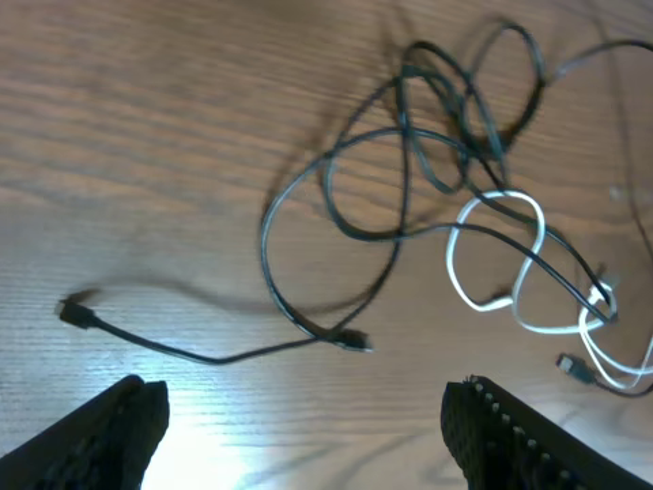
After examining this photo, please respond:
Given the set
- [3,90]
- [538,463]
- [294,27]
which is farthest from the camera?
[294,27]

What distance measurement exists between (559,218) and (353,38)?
25.6 cm

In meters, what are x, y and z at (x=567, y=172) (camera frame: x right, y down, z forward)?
(0.223, -0.067, 0.416)

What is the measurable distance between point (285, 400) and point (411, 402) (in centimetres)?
11.6

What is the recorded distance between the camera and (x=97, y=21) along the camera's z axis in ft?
0.828

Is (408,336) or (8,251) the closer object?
(8,251)

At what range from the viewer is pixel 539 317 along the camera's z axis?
1.408 ft

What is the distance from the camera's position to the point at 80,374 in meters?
0.276

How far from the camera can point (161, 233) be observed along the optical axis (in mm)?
283

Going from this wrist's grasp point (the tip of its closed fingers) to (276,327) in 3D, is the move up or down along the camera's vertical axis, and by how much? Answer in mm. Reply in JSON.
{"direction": "down", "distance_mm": 27}

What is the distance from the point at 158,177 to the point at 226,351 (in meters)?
0.129

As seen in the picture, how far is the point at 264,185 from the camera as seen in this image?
0.306 metres

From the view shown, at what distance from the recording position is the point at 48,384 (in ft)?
0.883

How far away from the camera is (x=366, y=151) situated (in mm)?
333

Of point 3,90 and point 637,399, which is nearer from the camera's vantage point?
point 3,90

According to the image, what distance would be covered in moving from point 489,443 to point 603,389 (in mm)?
490

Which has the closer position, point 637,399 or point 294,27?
point 294,27

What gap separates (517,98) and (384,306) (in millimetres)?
210

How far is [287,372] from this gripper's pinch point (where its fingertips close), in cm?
24.8

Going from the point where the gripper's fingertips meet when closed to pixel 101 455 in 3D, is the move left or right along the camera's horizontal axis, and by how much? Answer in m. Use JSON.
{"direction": "left", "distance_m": 0.035}

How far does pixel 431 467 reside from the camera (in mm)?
404

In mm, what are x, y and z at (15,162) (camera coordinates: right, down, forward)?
(-180, -48, 246)

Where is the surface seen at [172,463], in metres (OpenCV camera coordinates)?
(-0.110, 0.156, 0.308)

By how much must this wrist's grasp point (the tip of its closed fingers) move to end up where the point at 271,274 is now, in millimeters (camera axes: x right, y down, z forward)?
(-35, -13, 222)

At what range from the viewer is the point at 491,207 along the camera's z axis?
0.384 m

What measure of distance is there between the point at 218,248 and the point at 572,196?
1.087 ft

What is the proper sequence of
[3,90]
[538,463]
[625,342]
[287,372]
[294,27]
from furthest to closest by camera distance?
[625,342] > [287,372] > [294,27] > [3,90] > [538,463]
